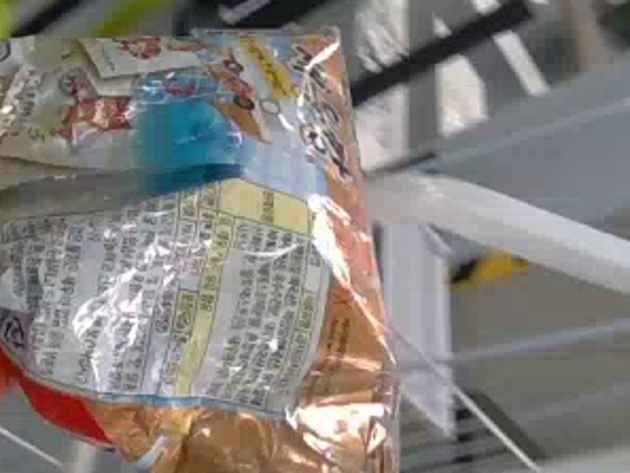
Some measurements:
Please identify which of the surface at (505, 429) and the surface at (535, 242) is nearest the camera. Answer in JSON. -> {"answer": "surface at (535, 242)"}
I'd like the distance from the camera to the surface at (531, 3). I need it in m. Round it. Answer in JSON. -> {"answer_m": 1.9}
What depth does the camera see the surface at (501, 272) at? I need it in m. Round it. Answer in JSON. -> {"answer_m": 2.1}
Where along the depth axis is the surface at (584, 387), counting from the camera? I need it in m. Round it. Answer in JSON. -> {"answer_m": 1.7}
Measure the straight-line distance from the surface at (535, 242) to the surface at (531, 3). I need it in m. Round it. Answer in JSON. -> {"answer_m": 1.7}
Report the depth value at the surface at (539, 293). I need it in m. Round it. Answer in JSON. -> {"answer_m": 2.0}
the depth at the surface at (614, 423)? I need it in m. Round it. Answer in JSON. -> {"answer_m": 1.6}
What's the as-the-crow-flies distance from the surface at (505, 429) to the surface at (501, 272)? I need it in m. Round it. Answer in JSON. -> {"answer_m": 0.8}
